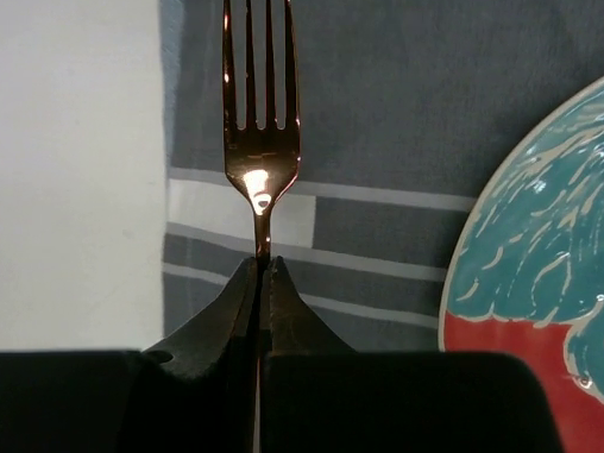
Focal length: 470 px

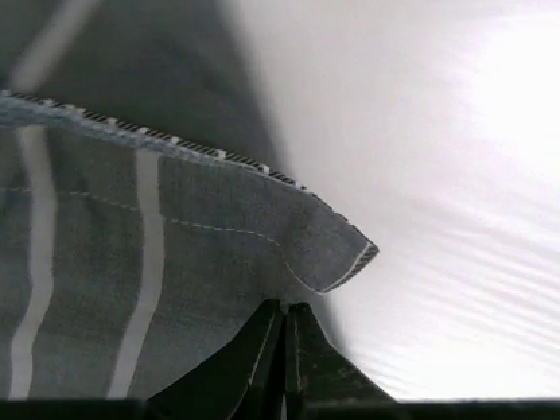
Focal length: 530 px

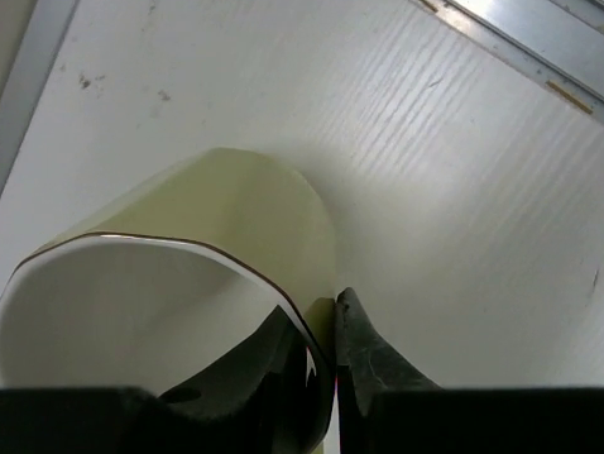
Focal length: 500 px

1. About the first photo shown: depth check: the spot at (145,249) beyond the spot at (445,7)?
Yes
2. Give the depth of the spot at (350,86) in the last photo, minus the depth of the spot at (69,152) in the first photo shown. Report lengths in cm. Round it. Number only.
-6
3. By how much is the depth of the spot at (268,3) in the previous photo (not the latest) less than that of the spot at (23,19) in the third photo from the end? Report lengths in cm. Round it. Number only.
14
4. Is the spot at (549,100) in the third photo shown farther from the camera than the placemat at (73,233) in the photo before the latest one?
Yes
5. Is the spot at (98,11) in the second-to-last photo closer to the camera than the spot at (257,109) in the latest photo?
Yes
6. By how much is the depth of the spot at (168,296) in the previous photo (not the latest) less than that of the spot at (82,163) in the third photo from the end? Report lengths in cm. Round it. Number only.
13
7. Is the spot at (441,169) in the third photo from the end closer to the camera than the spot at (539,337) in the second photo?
No
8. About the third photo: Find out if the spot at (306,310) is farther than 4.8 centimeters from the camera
Yes
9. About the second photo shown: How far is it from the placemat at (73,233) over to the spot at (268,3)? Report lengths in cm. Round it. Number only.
9
